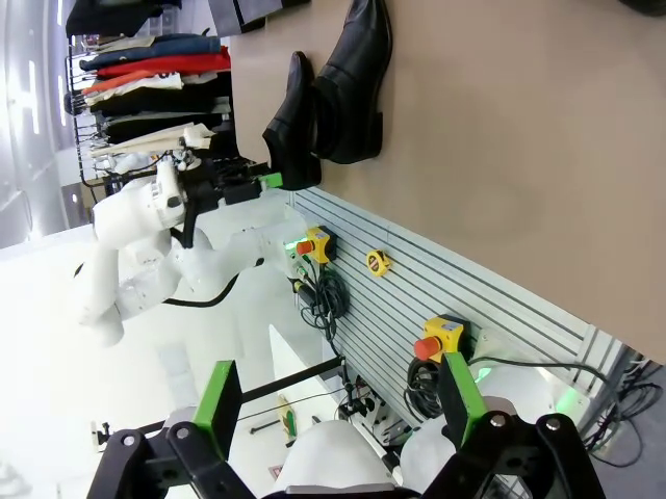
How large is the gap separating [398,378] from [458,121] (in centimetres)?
70.2

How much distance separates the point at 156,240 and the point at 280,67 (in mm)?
472

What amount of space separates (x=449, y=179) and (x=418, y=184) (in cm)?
5.9

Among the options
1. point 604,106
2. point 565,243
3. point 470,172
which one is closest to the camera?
point 604,106

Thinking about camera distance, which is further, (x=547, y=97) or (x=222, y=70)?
(x=222, y=70)

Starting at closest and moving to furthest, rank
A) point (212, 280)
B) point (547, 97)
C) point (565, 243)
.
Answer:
1. point (547, 97)
2. point (565, 243)
3. point (212, 280)

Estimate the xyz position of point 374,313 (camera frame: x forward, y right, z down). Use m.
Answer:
(0.965, 0.105, 0.147)

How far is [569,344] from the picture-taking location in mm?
484

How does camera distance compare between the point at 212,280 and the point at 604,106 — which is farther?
the point at 212,280

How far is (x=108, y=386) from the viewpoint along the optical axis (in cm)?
149.4

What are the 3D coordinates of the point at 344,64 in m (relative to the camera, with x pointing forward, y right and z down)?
(0.466, 0.016, -0.260)

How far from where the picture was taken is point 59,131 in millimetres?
4550

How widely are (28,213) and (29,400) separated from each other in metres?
3.359

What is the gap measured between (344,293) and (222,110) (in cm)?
140.3

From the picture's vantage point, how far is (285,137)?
2.100ft

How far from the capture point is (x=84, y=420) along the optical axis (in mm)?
1448

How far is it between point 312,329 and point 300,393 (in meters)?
0.244

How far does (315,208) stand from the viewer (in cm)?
110.4

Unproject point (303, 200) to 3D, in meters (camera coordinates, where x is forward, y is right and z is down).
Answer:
(1.154, -0.093, -0.175)

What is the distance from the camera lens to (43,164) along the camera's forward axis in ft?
13.268

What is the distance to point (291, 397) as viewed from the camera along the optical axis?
1.392 m

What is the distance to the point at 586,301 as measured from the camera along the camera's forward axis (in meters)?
0.327

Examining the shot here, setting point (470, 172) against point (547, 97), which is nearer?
point (547, 97)
